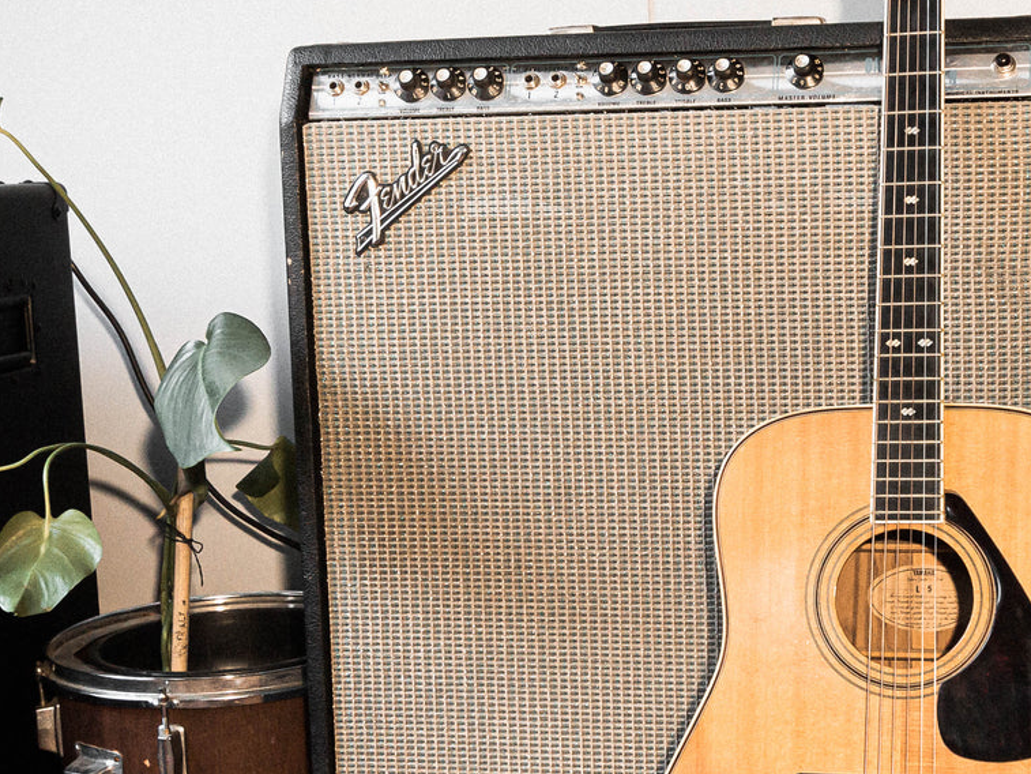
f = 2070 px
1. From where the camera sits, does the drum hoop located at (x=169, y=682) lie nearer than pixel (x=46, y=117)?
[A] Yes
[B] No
[A] Yes
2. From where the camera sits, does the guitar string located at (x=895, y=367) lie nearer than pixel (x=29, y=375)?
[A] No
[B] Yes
[B] Yes
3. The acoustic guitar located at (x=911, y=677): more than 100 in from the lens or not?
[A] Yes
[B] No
[B] No
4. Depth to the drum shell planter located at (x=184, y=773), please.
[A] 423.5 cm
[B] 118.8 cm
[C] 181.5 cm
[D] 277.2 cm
[C] 181.5 cm
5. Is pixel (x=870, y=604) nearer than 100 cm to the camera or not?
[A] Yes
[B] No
[B] No
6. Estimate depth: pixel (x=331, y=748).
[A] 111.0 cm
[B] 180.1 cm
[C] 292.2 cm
[B] 180.1 cm
